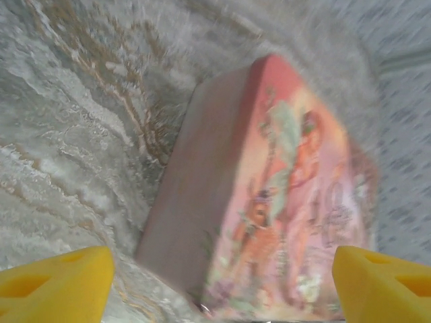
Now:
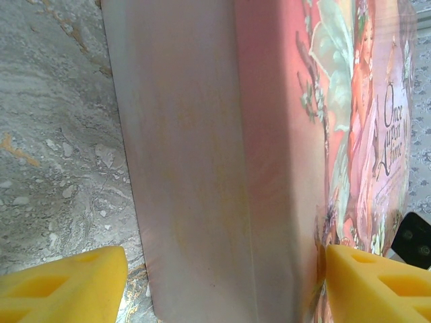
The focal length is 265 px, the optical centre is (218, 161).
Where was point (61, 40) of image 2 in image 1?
[6, 199]
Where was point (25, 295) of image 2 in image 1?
on the gripper
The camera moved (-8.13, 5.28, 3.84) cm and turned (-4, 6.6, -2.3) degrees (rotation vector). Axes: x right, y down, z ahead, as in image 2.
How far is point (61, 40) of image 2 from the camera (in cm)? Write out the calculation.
Match in image 1: (6, 199)
Lens distortion: small
With the camera's turn undone = (6, 199) rotated by (4, -6.6, 2.3) degrees = (-49, 173)
Parallax in y = 173 − 40 = 133 px
Pixels from centre = 173 − 161 = 12 px
Depth = (focal length × move down − pixels from centre × move ahead) ÷ parallax = (265 × 5.28 − 12 × 3.84) ÷ 133 = (1399.2 − 46.08) ÷ 133 = 1353.12 ÷ 133 = 10.2 cm
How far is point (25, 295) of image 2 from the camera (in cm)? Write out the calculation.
Match in image 1: it moves with the camera, so can't triangulate
Depth by eye ≈ 6.5 cm
